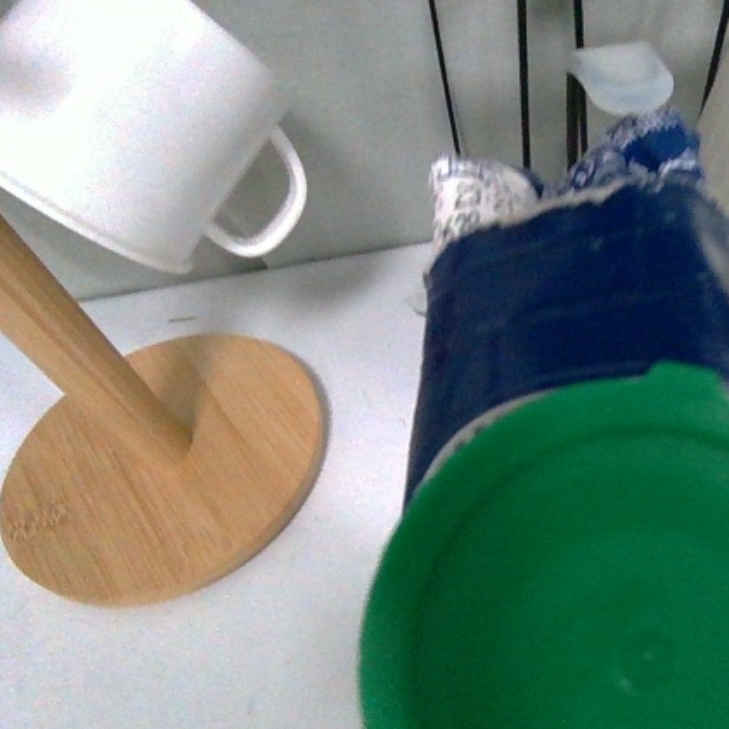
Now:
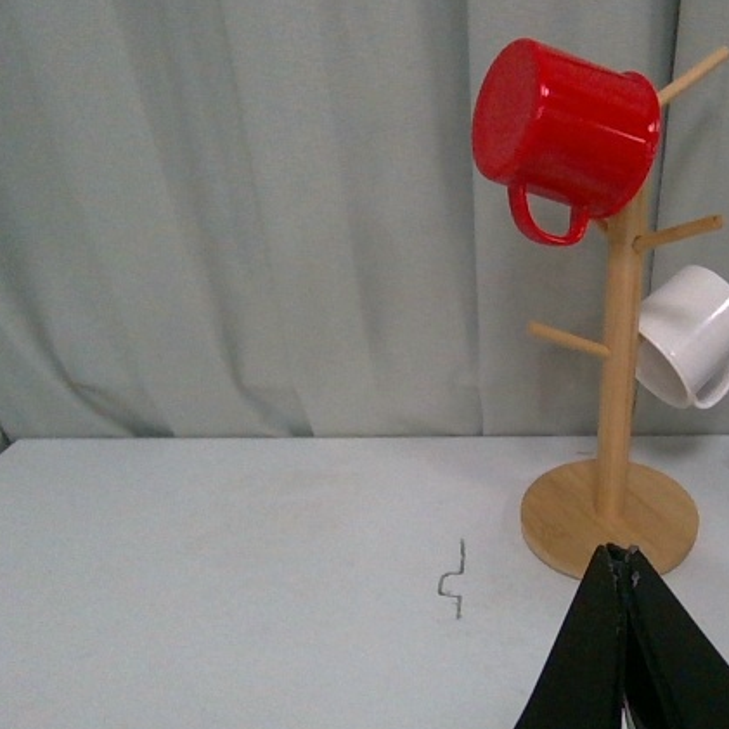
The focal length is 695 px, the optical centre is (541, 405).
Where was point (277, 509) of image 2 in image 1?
out of view
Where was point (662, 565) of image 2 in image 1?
[225, 559]
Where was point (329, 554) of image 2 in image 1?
out of view
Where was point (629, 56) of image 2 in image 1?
out of view
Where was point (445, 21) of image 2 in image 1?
out of view
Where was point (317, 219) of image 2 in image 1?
out of view
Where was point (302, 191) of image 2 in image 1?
out of view
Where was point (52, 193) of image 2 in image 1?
out of view
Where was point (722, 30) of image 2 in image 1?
out of view
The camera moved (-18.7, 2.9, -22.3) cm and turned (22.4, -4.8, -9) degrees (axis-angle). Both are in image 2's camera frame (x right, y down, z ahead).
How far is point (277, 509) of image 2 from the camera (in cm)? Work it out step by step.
In image 1: out of view, so can't triangulate
Estimated depth ≈ 51.3 cm
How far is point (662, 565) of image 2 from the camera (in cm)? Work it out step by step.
In image 1: (225, 559)
Lens distortion: small
With the camera's turn undone = (225, 559) rotated by (-22.4, 4.8, 9) degrees = (202, 816)
Parallax in x = 202 − 662 = -460 px
Pixels from centre = 202 − 541 = -339 px
Depth = (focal length × move right − pixels from centre × move ahead) ÷ parallax = (695 × (-18.7) − (-339) × (-22.3)) ÷ (-460) = (-12996.5 − 7559.7) ÷ (-460) = -20556.2 ÷ (-460) = 44.7 cm
